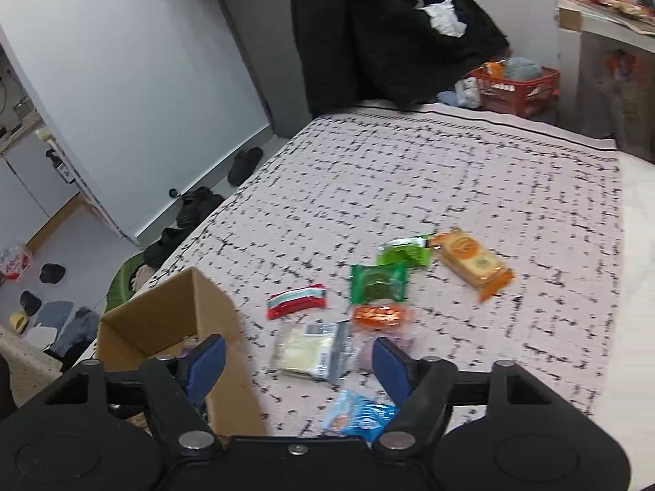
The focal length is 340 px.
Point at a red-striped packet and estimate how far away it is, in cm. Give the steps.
Location: (298, 301)
Edge pixels: (267, 308), (326, 294)
Size in pixels = sqrt((326 - 267)^2 + (308 - 294)^2) = 61 px
Real size: about 7.5 cm
Depth = focal length * real size / size in pixels = 340 * 7.5 / 61 = 41.8 cm
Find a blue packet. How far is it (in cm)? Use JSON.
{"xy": [357, 415], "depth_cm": 27.8}
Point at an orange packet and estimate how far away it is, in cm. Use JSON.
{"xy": [380, 317], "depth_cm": 33.8}
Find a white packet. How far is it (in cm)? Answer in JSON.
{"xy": [309, 351], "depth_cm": 34.1}
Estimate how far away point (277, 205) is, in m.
0.558
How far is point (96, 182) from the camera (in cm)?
123.2
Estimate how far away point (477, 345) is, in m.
0.289
